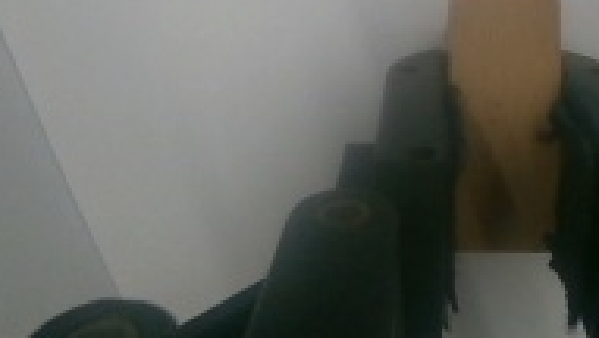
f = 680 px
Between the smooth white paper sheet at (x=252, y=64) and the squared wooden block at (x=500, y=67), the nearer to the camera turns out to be the squared wooden block.
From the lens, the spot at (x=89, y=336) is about 6.7 centimeters away.
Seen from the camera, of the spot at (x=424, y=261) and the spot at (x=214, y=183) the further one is the spot at (x=214, y=183).
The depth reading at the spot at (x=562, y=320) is 10.7 centimeters.
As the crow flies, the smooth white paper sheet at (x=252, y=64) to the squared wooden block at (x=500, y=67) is 4.4 centimeters.
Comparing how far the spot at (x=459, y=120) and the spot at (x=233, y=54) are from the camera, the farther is the spot at (x=233, y=54).
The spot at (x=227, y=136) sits 11.5 centimeters from the camera.
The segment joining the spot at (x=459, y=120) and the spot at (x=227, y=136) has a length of 4.2 centimeters.
